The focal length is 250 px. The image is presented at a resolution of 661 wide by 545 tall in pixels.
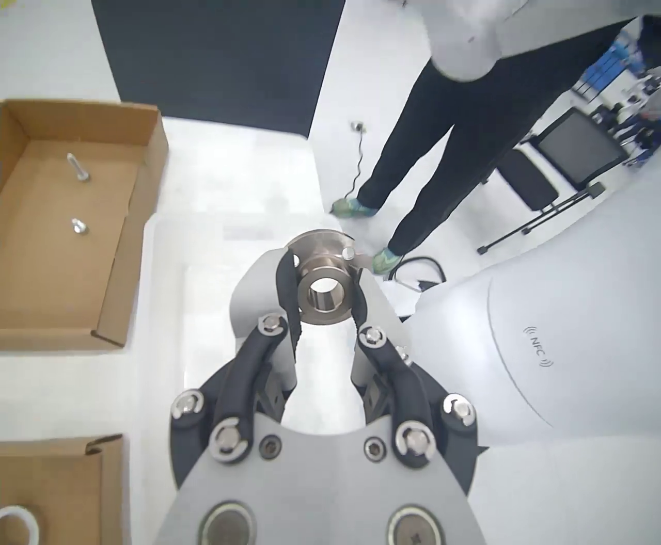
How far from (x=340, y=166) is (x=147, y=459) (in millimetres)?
1665

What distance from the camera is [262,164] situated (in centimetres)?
43.5

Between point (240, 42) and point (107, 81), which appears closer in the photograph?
point (240, 42)

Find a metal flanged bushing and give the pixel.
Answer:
(320,290)

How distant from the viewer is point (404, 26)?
3393 millimetres

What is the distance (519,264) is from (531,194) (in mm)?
1614

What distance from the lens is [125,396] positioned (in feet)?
0.802

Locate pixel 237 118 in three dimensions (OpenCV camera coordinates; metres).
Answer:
(-0.352, -0.653, 1.006)

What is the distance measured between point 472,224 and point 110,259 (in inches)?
77.64

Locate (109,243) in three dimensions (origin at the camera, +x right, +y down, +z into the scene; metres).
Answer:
(-0.272, -0.040, 0.303)

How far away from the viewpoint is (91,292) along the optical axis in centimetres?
27.5

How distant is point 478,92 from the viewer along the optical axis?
0.598 m

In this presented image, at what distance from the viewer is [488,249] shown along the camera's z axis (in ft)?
5.266

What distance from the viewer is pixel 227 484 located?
5.2 centimetres

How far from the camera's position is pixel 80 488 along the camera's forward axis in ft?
0.653

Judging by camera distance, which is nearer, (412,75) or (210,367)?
(210,367)

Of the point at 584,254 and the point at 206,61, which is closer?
the point at 584,254

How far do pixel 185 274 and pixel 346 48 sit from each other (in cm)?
317.6
